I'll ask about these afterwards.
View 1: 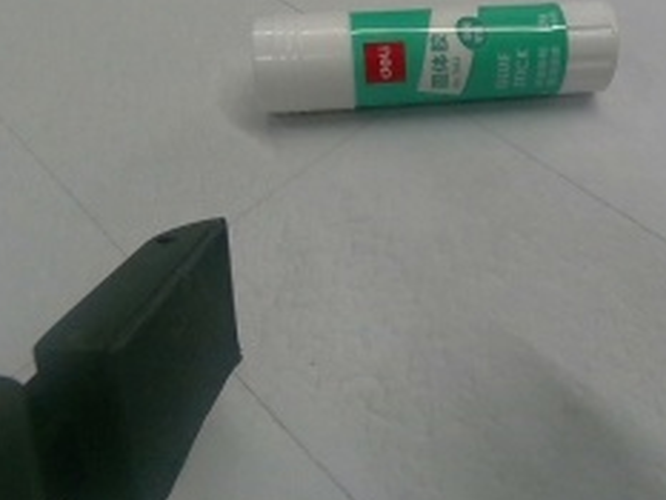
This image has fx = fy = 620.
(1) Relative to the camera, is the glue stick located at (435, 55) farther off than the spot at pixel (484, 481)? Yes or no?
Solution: Yes
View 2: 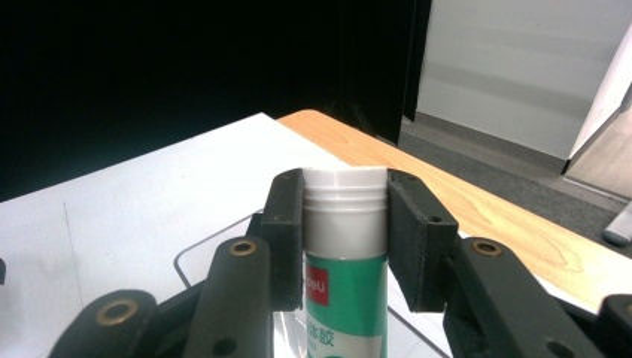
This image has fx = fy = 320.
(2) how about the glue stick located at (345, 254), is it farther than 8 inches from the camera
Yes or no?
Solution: No
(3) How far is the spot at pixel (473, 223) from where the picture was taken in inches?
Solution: 13.2
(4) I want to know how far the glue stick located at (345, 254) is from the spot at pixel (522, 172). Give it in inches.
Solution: 65.4
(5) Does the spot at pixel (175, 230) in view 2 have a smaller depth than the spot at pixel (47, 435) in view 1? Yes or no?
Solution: No
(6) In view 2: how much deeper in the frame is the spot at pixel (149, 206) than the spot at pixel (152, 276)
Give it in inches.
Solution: 3.1
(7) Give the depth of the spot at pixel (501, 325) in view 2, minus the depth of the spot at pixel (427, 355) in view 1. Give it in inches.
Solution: -3.3
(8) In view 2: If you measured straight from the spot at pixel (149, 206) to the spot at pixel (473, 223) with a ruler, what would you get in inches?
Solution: 13.8
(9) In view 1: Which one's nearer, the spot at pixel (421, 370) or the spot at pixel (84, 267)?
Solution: spot at pixel (421, 370)
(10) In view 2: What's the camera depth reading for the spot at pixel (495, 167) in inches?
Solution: 60.0
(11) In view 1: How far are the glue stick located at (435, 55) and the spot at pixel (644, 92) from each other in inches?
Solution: 2.7
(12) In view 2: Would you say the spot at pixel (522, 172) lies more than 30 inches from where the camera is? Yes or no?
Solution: Yes
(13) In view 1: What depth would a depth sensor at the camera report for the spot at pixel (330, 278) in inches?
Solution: 5.7
